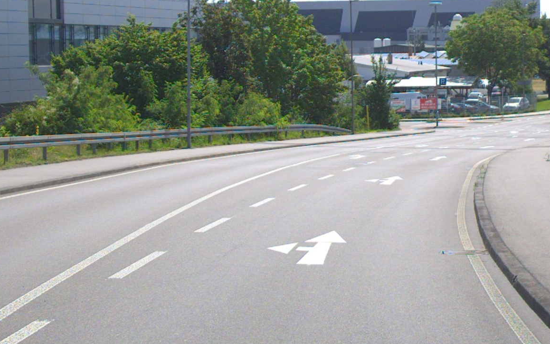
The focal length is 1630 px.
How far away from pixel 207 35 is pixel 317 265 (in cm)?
5572

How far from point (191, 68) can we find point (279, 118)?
9098mm

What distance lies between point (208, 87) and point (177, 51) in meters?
3.77

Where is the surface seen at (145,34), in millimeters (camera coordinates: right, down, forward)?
(-5542, -5825, 69856)

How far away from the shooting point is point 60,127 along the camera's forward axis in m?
52.5

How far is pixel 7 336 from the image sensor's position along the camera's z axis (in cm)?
1083

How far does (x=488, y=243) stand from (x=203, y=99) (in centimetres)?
5120

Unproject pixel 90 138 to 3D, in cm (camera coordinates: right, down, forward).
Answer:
(-548, -100, 4871)

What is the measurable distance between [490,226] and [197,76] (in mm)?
49884

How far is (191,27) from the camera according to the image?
235 feet

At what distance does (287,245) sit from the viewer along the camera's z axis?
60.7 feet

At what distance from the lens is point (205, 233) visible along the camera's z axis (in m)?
20.1

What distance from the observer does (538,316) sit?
12256 mm

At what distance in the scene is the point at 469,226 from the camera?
72.5 feet

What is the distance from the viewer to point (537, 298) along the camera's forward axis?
13288 millimetres

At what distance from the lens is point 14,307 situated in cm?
1259

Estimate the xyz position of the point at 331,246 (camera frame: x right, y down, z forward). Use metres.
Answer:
(0.65, 0.84, 18.57)
